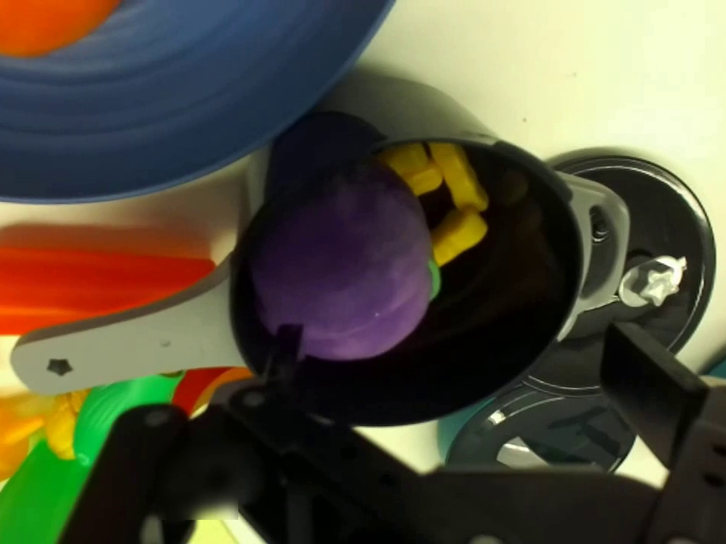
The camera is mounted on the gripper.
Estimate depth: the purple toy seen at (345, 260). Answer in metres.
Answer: about 0.168 metres
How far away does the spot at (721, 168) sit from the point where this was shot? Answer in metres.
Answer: about 0.281 metres
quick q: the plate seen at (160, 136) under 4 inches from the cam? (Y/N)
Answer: N
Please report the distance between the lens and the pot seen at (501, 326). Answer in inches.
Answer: about 9.2 inches
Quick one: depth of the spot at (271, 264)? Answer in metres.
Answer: about 0.170 metres
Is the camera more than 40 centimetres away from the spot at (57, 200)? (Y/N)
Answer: N
